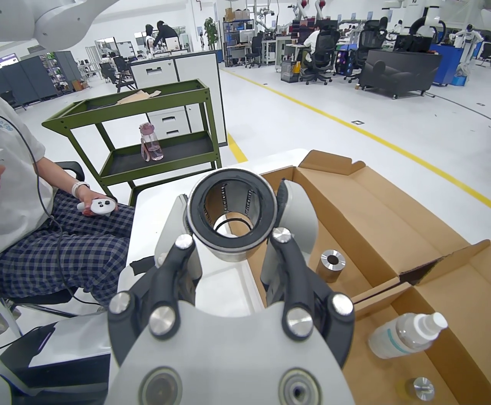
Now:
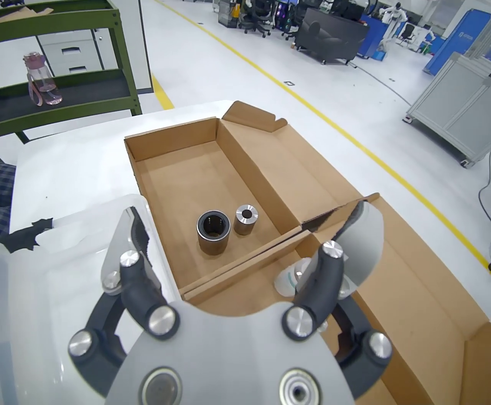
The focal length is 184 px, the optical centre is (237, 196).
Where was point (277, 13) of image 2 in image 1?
[337, 60]
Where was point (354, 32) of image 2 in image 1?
[425, 63]
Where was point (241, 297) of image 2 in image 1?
hidden
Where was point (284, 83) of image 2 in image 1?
[352, 123]
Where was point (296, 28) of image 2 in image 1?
[358, 70]
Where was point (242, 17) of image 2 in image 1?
[303, 71]
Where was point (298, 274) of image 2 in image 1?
[402, 332]
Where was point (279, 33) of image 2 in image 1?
[341, 78]
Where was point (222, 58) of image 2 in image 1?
[287, 109]
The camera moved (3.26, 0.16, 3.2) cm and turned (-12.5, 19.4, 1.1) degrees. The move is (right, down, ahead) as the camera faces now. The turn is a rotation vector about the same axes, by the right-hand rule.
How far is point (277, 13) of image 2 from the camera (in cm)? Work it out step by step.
In image 1: (337, 60)
Lens distortion: too large to triangulate
Depth ~ 347.5 cm
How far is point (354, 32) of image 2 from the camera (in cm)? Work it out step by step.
In image 1: (425, 63)
Lens distortion: too large to triangulate
Depth ~ 275.2 cm
